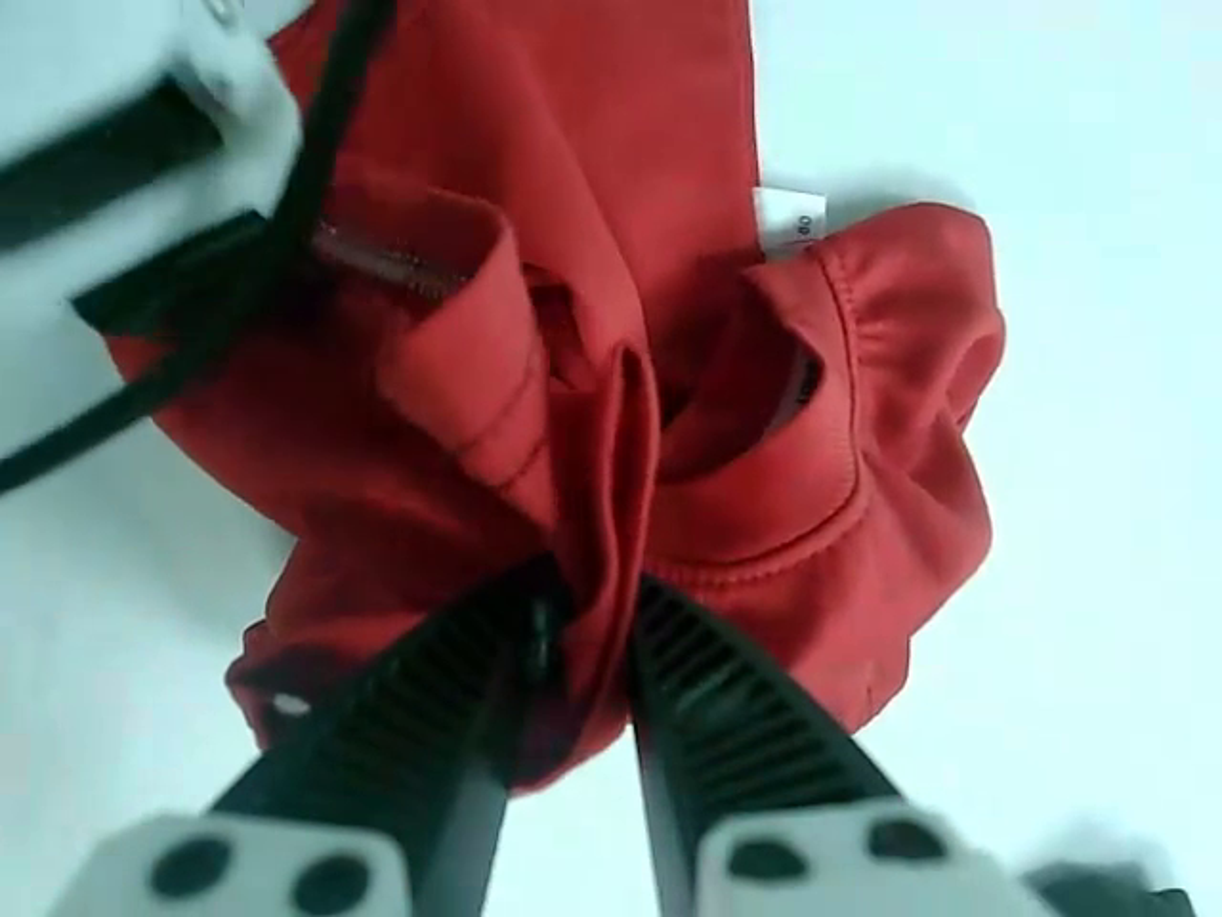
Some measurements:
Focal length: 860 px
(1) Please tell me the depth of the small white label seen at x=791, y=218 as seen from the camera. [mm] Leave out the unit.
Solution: 207
